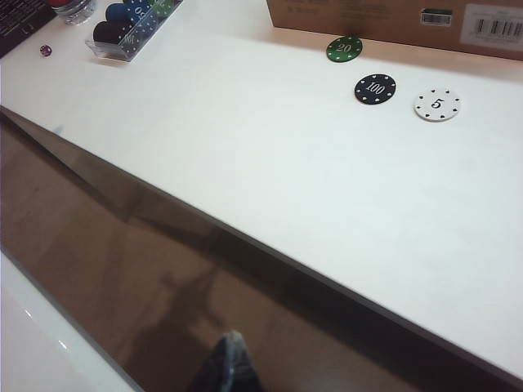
For the chip, the width is 4.0cm.
